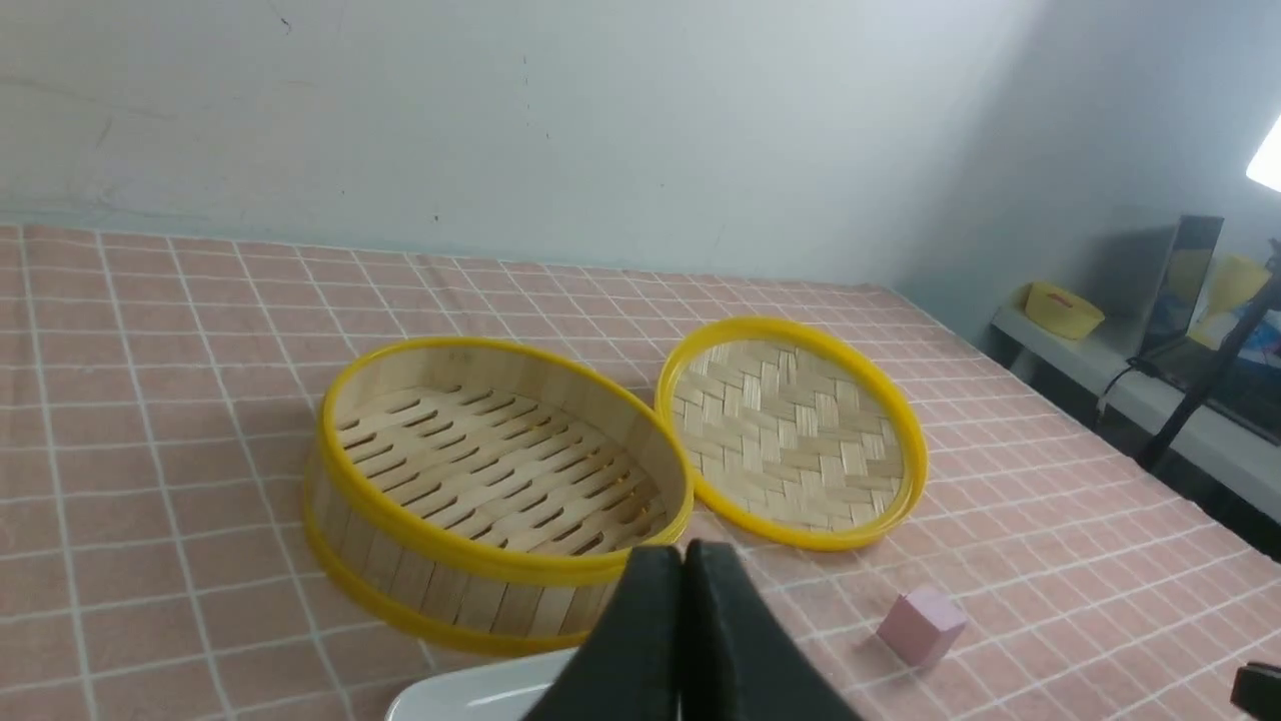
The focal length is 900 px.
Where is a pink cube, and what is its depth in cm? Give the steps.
Location: (923, 624)
Edges: (895, 651), (948, 598)
Span in pixels = sqrt((948 - 895)**2 + (651 - 598)**2) = 75 px
Actual span ~ 5.0 cm
Depth = focal length * actual span / span in pixels = 900 * 5.0 / 75 = 60.0 cm
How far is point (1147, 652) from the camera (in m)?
0.696
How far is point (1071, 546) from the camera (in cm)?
80.2
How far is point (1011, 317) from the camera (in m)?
1.419
